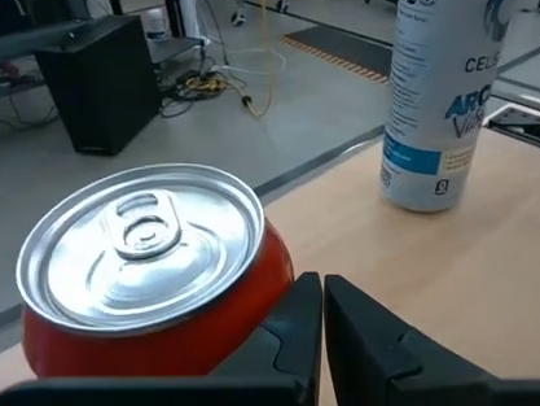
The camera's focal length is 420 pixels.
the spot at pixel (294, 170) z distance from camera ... 207.5 cm.
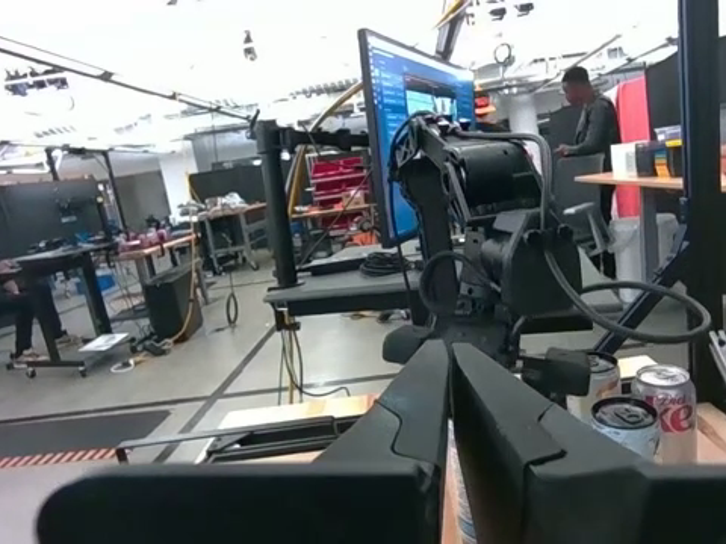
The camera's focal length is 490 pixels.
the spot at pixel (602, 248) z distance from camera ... 336.0 cm.
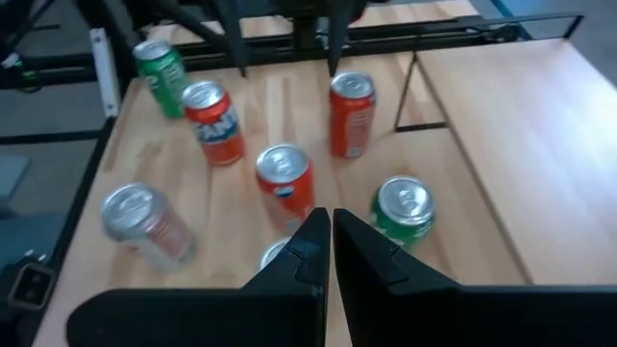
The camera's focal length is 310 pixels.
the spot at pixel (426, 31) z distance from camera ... 65.6 cm.
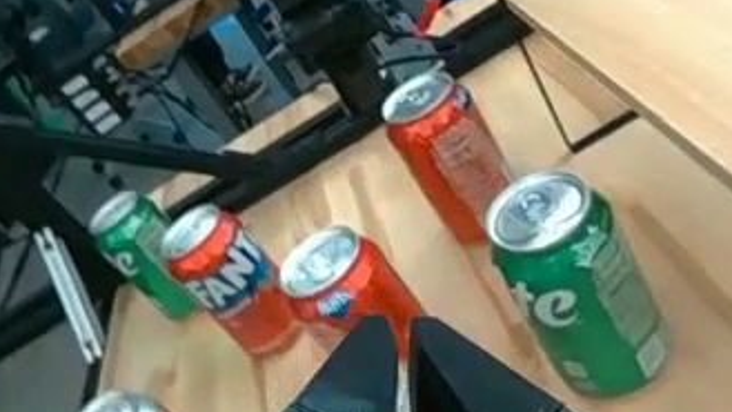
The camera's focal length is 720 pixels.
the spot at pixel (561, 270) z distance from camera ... 30.0 cm.
